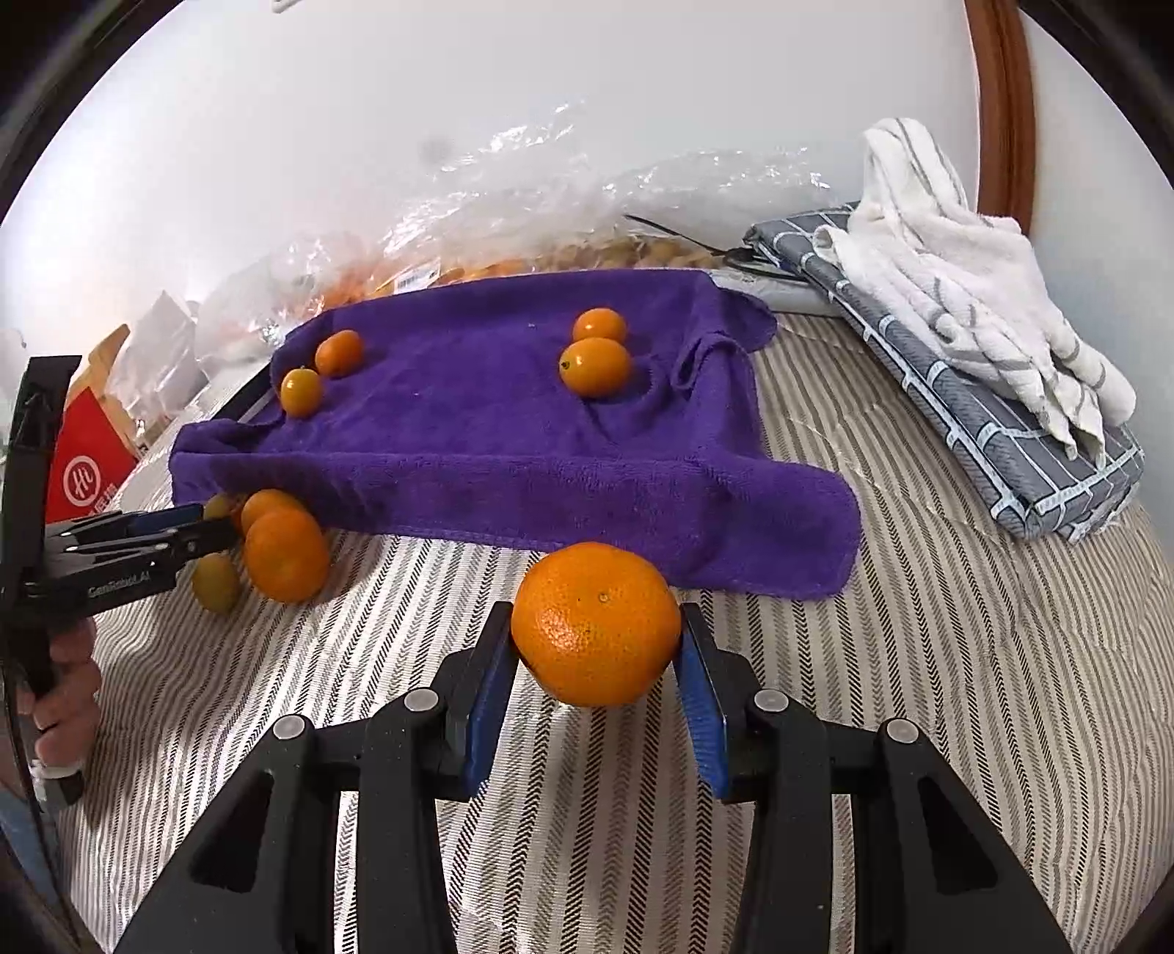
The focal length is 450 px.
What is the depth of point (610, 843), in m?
0.093
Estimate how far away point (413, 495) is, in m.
0.163
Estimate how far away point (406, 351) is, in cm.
30.5
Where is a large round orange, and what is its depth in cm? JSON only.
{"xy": [596, 617], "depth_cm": 9.8}
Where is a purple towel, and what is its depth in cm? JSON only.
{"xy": [454, 435], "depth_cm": 21.7}
